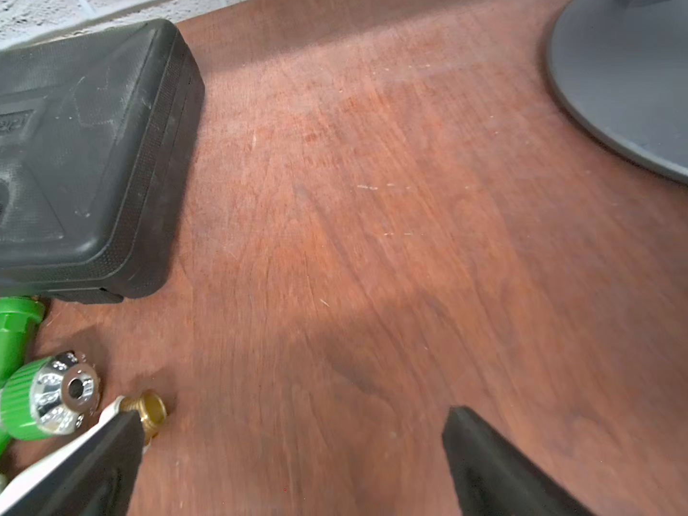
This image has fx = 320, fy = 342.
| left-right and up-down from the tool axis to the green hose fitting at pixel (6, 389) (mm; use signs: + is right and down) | (-141, 45) |
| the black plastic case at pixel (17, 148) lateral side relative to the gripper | left |
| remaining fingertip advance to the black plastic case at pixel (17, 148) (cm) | 13.0 |
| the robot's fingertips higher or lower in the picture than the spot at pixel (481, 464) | higher |
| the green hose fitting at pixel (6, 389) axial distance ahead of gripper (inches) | 1.7 |
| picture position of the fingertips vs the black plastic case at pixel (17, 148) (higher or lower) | lower |
